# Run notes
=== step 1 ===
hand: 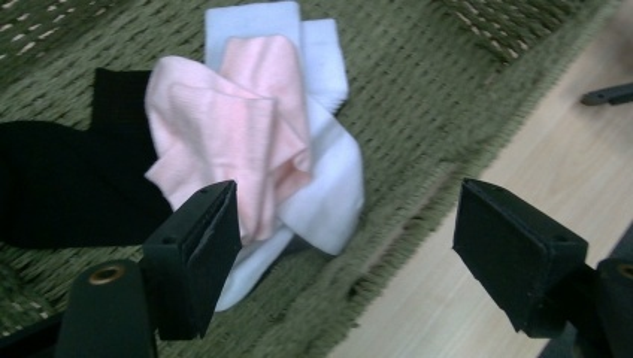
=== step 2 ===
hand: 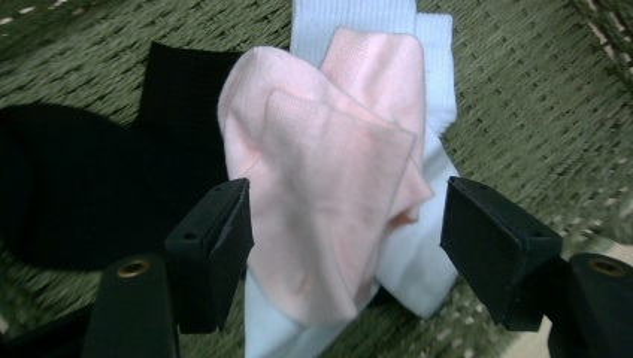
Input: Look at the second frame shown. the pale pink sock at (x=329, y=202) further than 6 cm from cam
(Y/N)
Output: Y
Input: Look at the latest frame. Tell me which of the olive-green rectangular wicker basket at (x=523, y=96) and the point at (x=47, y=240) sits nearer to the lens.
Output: The point at (x=47, y=240)
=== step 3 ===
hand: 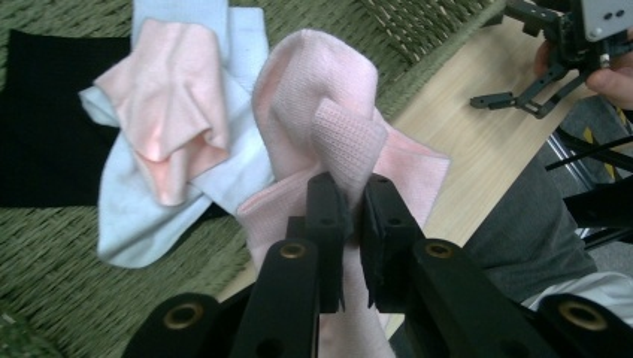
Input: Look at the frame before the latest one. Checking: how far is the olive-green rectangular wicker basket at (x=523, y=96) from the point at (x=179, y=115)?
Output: Roughly 21.8 cm
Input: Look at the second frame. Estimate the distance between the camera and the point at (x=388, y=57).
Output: Roughly 14.9 cm
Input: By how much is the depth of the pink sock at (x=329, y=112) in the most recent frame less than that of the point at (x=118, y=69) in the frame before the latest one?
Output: 8.9 cm
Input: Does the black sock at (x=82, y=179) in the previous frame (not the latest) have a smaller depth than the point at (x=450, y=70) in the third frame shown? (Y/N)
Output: Y
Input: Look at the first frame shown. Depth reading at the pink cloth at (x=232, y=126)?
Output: Roughly 17.5 cm
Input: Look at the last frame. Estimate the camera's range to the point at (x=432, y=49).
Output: Roughly 29.0 cm
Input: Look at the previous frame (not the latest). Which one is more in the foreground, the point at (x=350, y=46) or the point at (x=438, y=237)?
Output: The point at (x=350, y=46)
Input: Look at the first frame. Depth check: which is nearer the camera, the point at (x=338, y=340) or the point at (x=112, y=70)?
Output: The point at (x=338, y=340)
